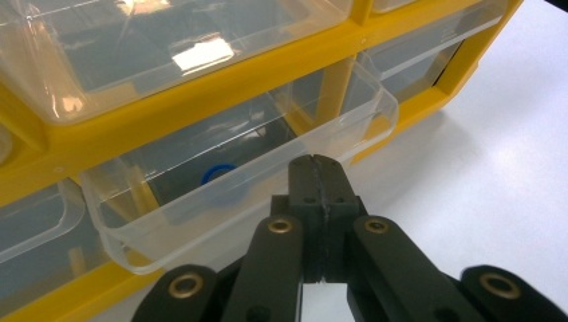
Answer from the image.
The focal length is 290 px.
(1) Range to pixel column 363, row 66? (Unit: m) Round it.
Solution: ~0.14 m
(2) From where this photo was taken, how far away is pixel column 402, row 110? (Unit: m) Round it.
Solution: ~0.23 m
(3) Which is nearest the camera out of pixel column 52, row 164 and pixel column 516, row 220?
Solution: Pixel column 52, row 164
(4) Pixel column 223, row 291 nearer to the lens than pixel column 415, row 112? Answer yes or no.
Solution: Yes
